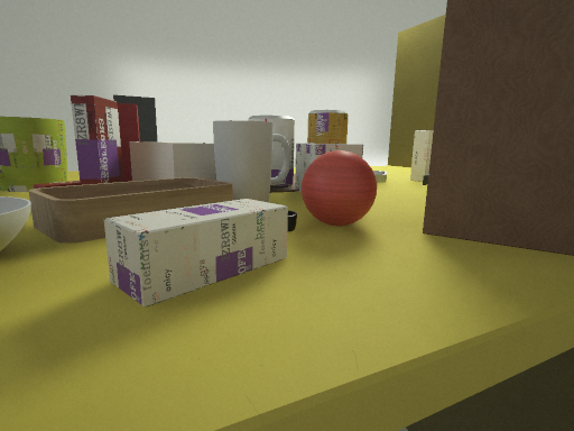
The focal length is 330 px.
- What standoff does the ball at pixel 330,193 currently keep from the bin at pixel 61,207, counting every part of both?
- 77 millimeters
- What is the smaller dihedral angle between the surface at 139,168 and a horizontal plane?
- 90°
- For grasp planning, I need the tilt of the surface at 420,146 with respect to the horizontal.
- 90°
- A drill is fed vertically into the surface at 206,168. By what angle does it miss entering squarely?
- 90°
